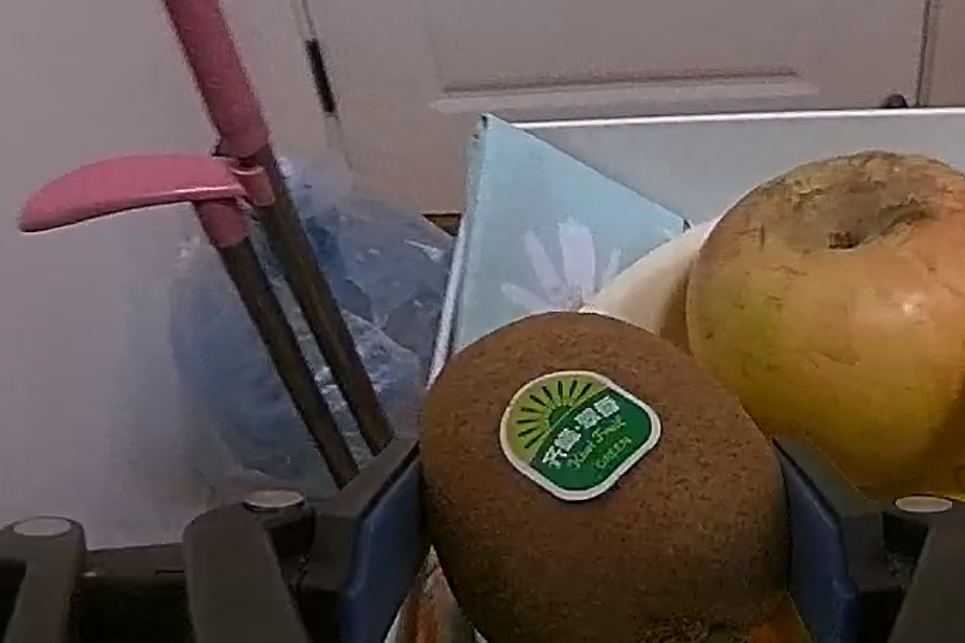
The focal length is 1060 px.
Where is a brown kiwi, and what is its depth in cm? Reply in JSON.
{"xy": [634, 585], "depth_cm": 12.2}
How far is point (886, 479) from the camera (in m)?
0.196
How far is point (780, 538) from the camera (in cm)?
12.9
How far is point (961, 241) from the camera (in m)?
0.198
